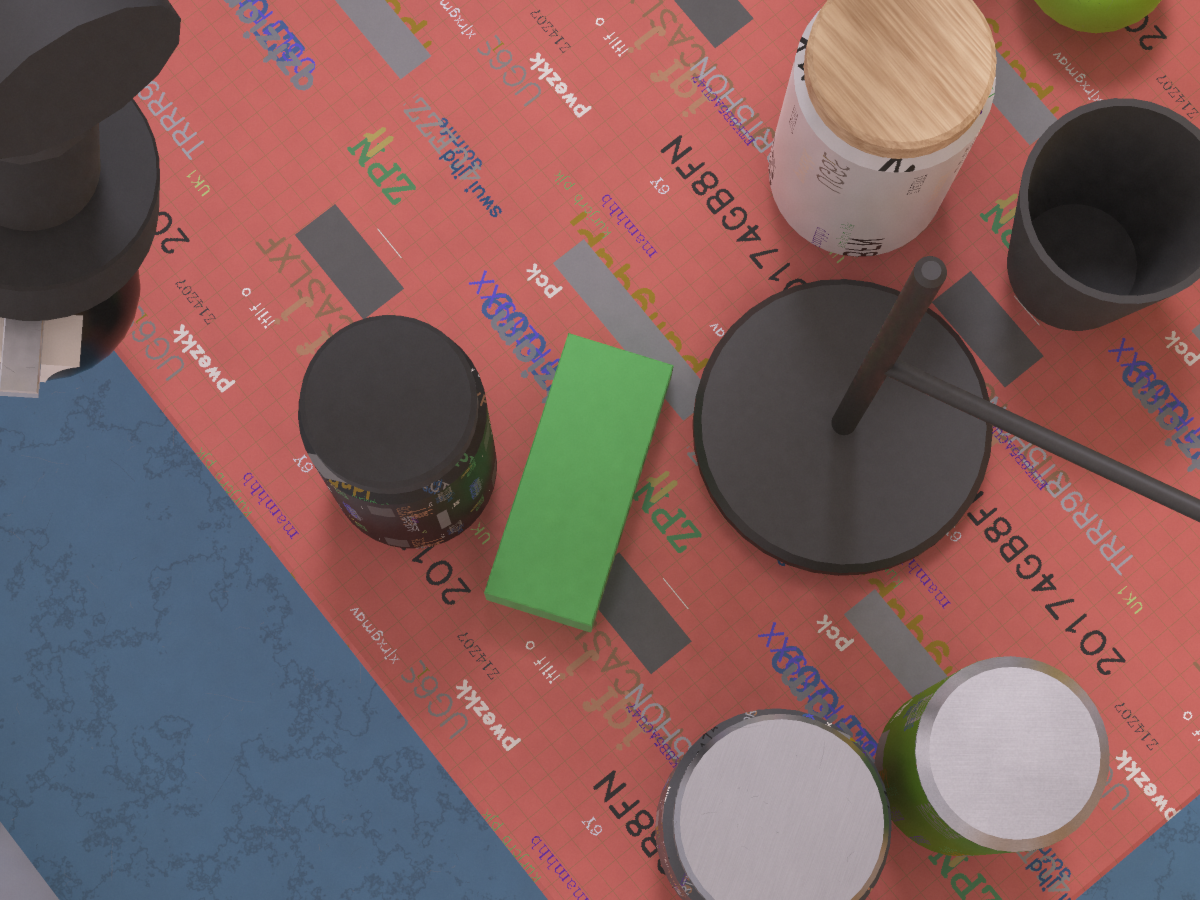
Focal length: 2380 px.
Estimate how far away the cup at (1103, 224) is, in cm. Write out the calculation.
True size ≈ 8.9 cm
Opposite edges: (1103, 100), (1103, 325)
Size in pixels = 325 − 100 = 225 px
Depth = focal length × true size ÷ size in pixels = 2380 × 8.9 ÷ 225 = 94.1 cm
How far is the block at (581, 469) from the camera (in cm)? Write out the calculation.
True size ≈ 10.9 cm
Opposite edges: (536, 615), (620, 349)
Size in pixels = √((620 − 536)² + (615 − 349)²) = 279 px
Depth = focal length × true size ÷ size in pixels = 2380 × 10.9 ÷ 279 = 93.0 cm
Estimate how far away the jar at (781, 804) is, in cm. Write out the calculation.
True size ≈ 8.1 cm
Opposite edges: (658, 804), (889, 804)
Size in pixels = 889 − 658 = 231 px
Depth = focal length × true size ÷ size in pixels = 2380 × 8.1 ÷ 231 = 83.5 cm
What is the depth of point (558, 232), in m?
0.961
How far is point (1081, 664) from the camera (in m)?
0.931
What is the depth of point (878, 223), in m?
0.907
